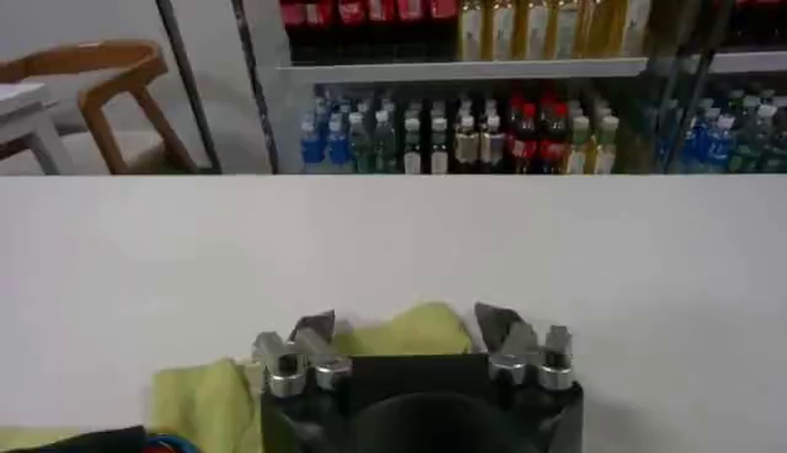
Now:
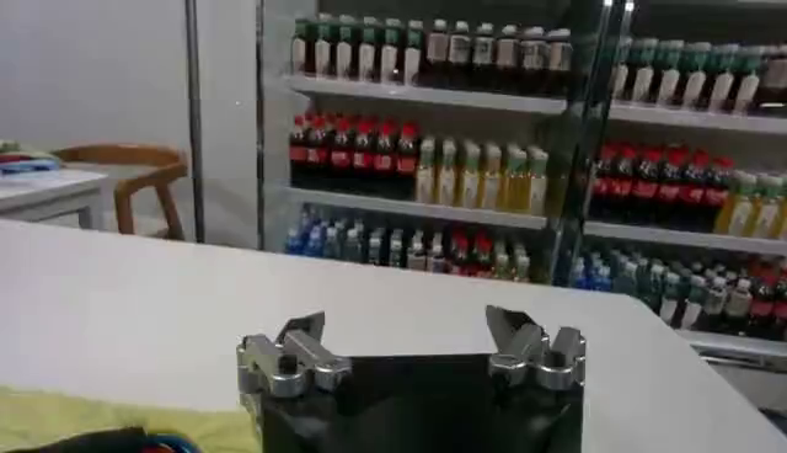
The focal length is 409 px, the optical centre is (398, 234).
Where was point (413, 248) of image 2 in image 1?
[462, 124]
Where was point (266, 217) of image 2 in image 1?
[270, 111]
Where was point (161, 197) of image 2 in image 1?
[142, 104]
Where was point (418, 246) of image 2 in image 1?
[468, 122]
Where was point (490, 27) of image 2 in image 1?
out of view
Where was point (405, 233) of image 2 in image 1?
[448, 106]
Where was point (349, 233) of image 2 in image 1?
[378, 116]
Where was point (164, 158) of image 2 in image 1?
[133, 53]
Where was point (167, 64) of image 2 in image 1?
out of view
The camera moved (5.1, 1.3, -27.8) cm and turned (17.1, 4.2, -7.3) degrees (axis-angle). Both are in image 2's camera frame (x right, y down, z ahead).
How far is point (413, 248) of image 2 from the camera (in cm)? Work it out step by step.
Match in image 1: (462, 124)
Lens distortion: small
Without the rotation = (462, 124) rotated by (-17.1, -4.2, 7.3) degrees = (435, 255)
Shift in x = 435 − 413 = 22 px
Pixels from centre = 435 − 398 = 37 px
Depth = (focal length × move right − pixels from centre × move ahead) ÷ shift = (409 × 5.1 − 37 × (-27.8)) ÷ 22 = (2085.9 − (-1028.6)) ÷ 22 = 3114.5 ÷ 22 = 141.6 cm
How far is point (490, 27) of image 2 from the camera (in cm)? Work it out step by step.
Match in image 1: out of view, so can't triangulate
Depth ≈ 122.5 cm
